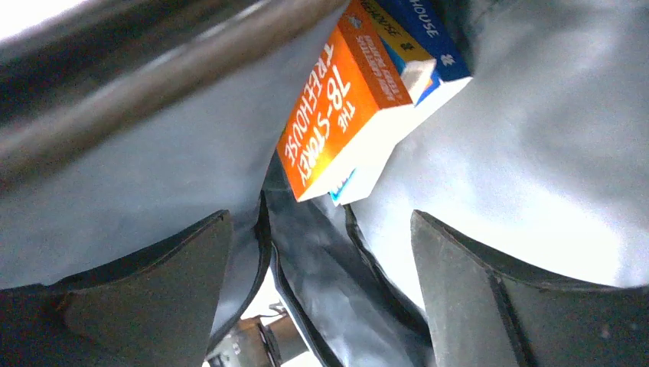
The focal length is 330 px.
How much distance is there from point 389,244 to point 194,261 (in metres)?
0.198

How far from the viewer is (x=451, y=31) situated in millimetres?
190

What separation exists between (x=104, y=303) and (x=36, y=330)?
0.012m

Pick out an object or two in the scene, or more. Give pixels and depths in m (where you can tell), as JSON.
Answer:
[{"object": "orange book", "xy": [336, 106]}, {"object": "student bag", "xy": [536, 153], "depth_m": 0.170}, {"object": "blue book", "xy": [429, 34], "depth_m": 0.184}]

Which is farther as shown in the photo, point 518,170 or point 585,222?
point 518,170

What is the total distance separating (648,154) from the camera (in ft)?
0.444

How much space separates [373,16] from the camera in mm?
179

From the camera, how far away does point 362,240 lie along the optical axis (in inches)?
11.96

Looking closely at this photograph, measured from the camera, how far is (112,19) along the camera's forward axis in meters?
0.099

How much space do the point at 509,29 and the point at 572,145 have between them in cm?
6.6

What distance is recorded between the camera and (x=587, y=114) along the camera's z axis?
0.148m

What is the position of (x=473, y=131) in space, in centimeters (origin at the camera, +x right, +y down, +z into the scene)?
(9.1, -3.0, 19.6)

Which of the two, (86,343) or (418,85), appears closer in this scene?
(86,343)

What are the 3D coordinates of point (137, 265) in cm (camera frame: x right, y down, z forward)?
(-4.8, 2.2, 8.6)

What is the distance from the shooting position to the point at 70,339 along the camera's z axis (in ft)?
0.188

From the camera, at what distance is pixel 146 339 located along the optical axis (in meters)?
0.079

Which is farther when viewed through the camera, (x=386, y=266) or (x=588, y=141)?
(x=386, y=266)

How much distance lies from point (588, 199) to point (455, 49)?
0.341ft
